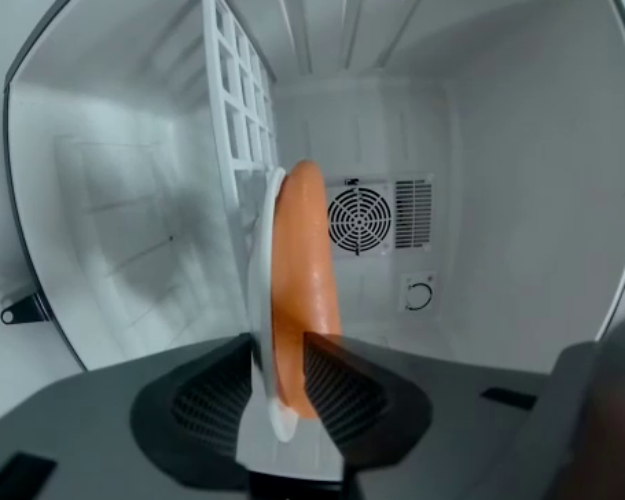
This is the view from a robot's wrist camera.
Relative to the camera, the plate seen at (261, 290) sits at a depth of 79 millimetres.
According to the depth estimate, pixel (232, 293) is 312 millimetres from the camera.
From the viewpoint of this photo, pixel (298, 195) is 93 millimetres away.
